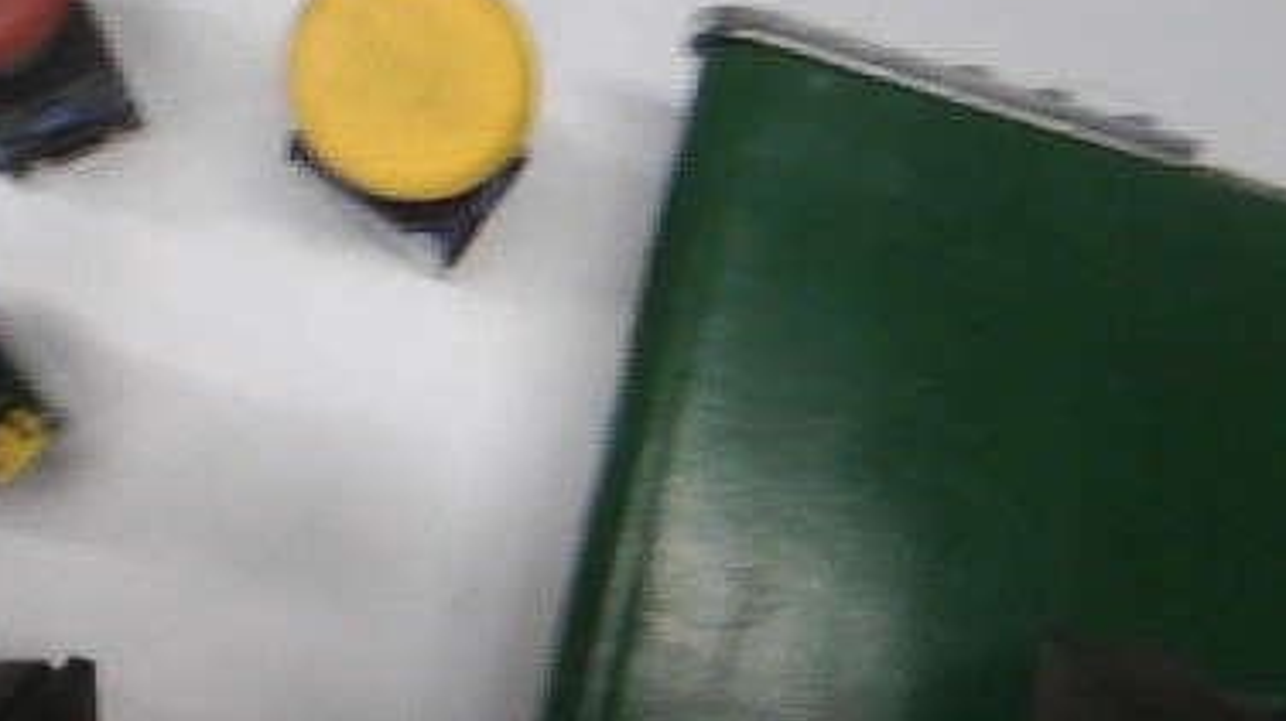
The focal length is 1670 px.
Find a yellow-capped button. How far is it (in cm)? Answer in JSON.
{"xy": [412, 66], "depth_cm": 25.2}
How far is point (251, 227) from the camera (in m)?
0.323
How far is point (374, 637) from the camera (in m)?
0.316
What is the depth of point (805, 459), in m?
0.258
